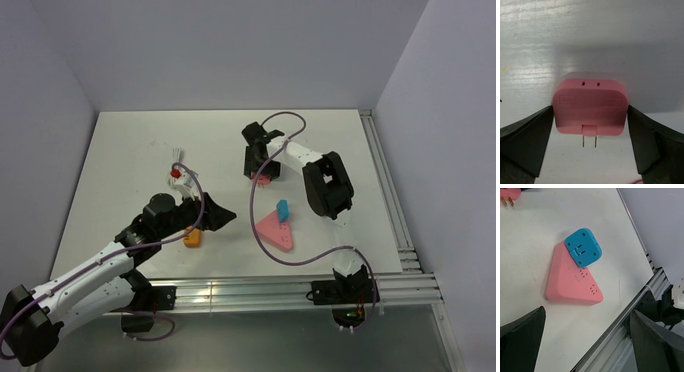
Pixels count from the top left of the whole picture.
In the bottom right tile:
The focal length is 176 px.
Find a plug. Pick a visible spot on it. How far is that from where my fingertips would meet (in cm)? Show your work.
Where the fingertips would meet: pixel (587, 312), depth ≈ 14.9 cm
Plug: pixel (583, 247), depth ≈ 32.5 cm
Ahead = object depth - fingertip depth = 32.5 - 14.9 = 17.6 cm
Right of the fingertips ≈ -1.5 cm
Down from the fingertips ≈ -10.0 cm
Straight-line distance = √(ahead² + right² + down²) = √(17.6² + (-1.5)² + (-10.0)²) = 20.3 cm
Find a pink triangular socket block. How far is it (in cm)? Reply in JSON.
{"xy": [572, 286], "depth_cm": 31.8}
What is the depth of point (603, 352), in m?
0.40
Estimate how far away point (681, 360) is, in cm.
6.2
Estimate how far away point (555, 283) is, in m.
0.30
